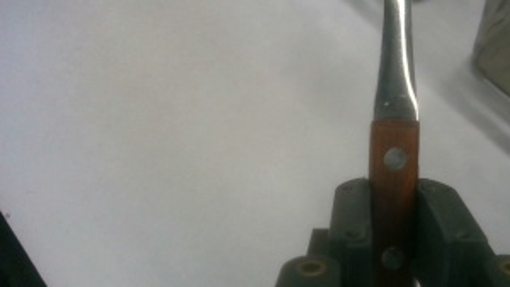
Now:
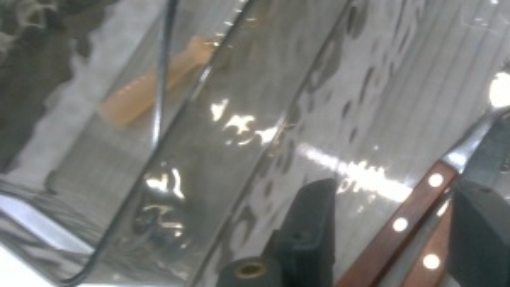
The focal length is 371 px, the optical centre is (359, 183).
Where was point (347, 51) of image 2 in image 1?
out of view
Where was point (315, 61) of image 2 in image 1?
out of view
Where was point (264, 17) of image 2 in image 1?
out of view
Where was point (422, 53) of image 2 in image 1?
out of view
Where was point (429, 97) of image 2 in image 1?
out of view
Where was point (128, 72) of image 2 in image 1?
out of view
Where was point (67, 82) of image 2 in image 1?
out of view
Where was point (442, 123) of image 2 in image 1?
out of view
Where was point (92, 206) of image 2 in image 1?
out of view
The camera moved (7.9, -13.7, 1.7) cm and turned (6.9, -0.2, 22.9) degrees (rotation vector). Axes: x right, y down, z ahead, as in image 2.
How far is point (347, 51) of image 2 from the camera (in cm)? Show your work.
Same point in image 1: out of view, so can't triangulate
Estimated depth ≈ 15.6 cm
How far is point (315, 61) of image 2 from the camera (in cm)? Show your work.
Same point in image 1: out of view, so can't triangulate
Estimated depth ≈ 13.8 cm
